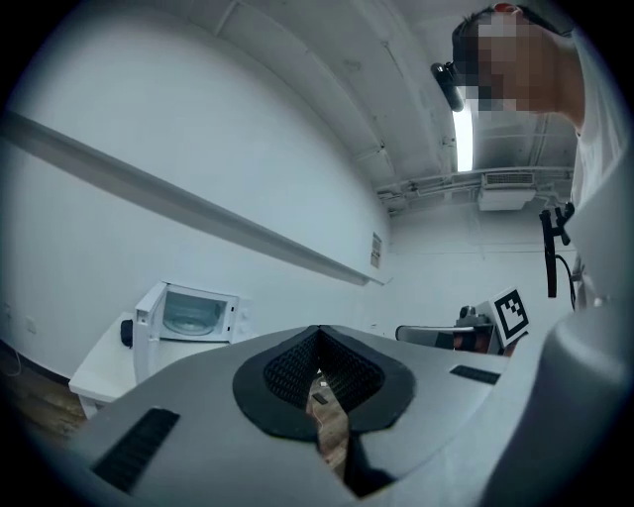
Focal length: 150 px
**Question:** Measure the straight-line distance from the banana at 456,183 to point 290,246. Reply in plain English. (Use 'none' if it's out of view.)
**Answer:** none

**Question:** i need the depth for the microwave
Reply in plain English. (Use 'none' if it's out of view.)
**Answer:** The distance between the lens and the microwave is 0.67 meters.

**Question:** What is the depth value of point 413,249? Reply in plain English.
**Answer:** Looking through the camera, point 413,249 is about 2.61 meters away.

